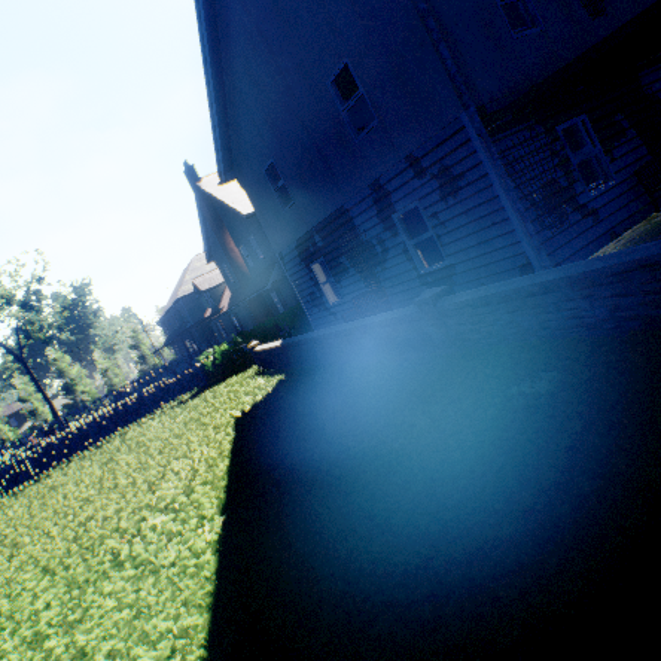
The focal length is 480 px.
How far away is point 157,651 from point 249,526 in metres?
1.53

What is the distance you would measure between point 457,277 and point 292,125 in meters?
6.38

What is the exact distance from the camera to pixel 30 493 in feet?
50.0

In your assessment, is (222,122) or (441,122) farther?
(222,122)

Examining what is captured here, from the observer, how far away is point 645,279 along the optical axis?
195 inches

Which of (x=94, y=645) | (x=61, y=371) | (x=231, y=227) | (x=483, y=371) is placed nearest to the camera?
(x=94, y=645)

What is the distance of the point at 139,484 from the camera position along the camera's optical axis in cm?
939

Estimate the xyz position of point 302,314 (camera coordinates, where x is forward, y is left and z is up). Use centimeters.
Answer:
(2254, 137, 79)

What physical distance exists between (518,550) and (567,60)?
418 inches

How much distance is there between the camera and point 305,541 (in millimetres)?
4257

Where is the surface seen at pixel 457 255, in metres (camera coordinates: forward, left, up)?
(10.39, -2.71, 1.65)

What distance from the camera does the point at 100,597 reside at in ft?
17.2

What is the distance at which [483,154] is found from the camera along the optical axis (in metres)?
8.68

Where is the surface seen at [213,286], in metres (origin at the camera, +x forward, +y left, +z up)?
(40.98, 10.33, 3.91)

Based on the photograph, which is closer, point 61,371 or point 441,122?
point 441,122

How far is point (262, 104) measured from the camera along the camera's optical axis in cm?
1368

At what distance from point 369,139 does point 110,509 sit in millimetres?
9311

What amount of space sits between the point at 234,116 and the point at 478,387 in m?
13.2

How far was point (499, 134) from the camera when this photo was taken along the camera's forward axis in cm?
889

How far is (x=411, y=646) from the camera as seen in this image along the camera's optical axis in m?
2.71

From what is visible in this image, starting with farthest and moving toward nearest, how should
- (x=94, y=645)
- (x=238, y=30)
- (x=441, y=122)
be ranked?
(x=238, y=30), (x=441, y=122), (x=94, y=645)

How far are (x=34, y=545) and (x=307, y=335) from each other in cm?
726
